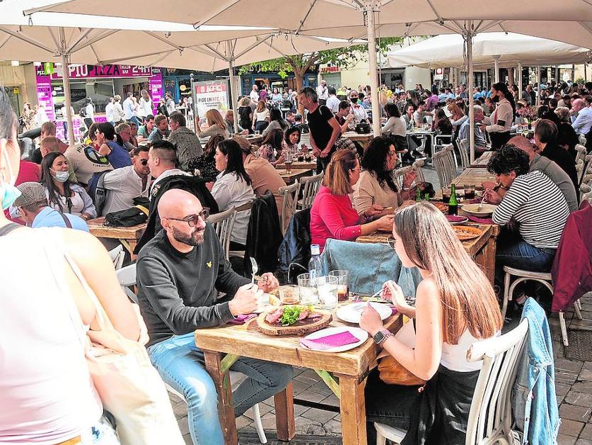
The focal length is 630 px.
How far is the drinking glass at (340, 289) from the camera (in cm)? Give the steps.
Edges: (336, 269), (346, 300)
Actual size ~ 17.4 cm
Size in pixels = sqrt((346 - 336)**2 + (300 - 269)**2) = 33 px
Distance = focal length * actual size / size in pixels = 630 * 17.4 / 33 = 332.2 cm
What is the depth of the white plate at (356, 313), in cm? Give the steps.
Edges: (336, 316), (392, 308)
Actual size ~ 28.2 cm
Size in pixels = sqrt((392 - 336)**2 + (316 - 308)**2) = 57 px
Distance = focal length * actual size / size in pixels = 630 * 28.2 / 57 = 311.7 cm
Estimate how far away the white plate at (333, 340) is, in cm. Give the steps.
Edges: (299, 343), (368, 337)
Actual size ~ 31.6 cm
Size in pixels = sqrt((368 - 299)**2 + (343 - 337)**2) = 69 px
Distance = focal length * actual size / size in pixels = 630 * 31.6 / 69 = 288.5 cm
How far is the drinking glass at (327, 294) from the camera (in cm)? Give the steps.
Edges: (326, 275), (329, 309)
Actual size ~ 18.1 cm
Size in pixels = sqrt((329 - 326)**2 + (309 - 275)**2) = 34 px
Distance = focal length * actual size / size in pixels = 630 * 18.1 / 34 = 335.4 cm
